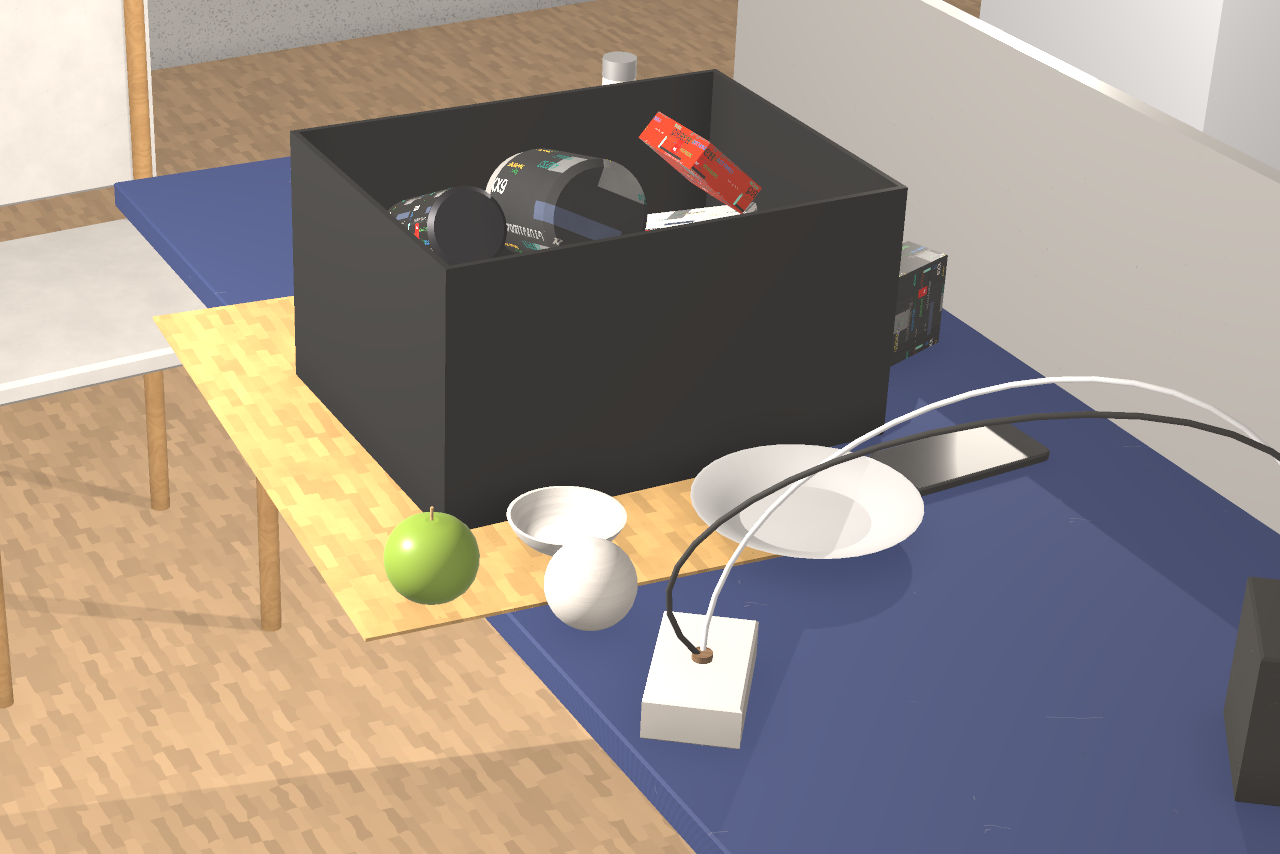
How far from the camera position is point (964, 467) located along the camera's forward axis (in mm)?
1988

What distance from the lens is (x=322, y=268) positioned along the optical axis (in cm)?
199.1

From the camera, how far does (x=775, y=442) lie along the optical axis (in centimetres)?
199.1

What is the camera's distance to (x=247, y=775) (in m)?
3.069

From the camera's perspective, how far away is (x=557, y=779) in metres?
3.089

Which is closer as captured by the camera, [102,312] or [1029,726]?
[1029,726]

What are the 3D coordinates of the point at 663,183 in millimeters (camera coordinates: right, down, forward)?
(21, -216, 2193)

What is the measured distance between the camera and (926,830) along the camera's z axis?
1.569 metres

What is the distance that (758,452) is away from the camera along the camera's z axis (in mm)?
1966

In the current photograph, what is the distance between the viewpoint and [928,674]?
173.0 cm

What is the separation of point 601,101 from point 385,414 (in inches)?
14.68

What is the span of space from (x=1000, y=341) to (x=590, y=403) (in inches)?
26.78

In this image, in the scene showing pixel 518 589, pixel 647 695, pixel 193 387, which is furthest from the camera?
pixel 193 387

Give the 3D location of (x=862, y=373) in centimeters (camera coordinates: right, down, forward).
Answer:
(18.1, -4.3, 200.5)

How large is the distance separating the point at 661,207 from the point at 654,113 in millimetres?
91

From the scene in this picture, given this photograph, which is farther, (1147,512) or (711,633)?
(1147,512)

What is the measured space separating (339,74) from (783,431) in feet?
11.590

